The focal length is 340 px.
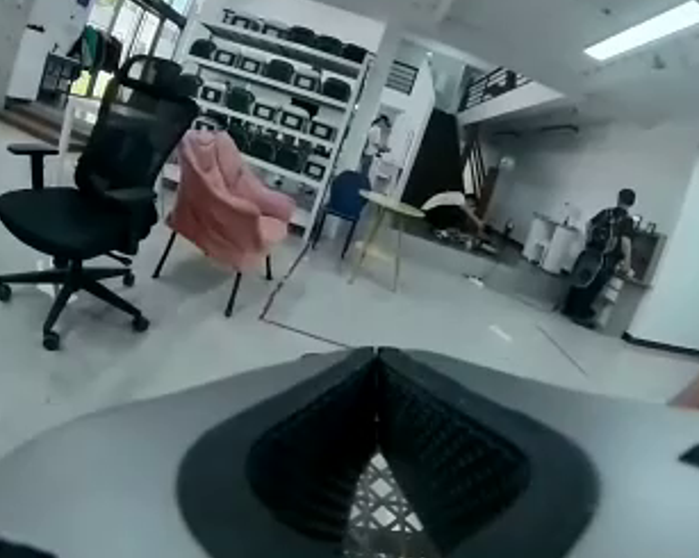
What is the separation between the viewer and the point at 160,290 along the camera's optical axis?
5.971 feet

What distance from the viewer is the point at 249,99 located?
3.12 metres

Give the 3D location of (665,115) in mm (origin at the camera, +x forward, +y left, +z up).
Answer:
(2926, -3952, 1782)

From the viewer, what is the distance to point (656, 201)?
10.463ft

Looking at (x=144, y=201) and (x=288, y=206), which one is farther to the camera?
(x=288, y=206)

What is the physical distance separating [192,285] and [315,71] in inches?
102.47

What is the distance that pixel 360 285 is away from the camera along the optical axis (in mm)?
2895

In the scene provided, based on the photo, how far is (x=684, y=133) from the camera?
2.75 m

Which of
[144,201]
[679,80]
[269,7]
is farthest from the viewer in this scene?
[269,7]

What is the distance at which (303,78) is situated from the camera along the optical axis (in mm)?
3050

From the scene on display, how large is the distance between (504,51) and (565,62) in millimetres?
754

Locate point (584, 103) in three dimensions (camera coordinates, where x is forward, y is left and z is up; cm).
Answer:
(365.3, -323.9, 224.2)

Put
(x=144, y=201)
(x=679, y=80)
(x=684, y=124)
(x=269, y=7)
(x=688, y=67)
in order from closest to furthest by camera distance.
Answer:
(x=144, y=201)
(x=688, y=67)
(x=679, y=80)
(x=684, y=124)
(x=269, y=7)

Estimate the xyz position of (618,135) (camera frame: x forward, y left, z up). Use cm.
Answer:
(370.0, -378.5, 180.6)

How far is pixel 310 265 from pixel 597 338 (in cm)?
313.6

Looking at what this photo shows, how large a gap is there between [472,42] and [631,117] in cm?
253.6

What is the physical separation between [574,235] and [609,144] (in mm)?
1435

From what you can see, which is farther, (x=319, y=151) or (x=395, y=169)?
(x=395, y=169)

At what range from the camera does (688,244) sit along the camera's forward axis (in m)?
3.00

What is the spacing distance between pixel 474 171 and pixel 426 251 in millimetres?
2413

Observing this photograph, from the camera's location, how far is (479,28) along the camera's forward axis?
2975mm

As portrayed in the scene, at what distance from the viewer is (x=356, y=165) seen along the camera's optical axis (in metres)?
3.69

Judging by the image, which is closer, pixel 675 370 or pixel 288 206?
pixel 288 206
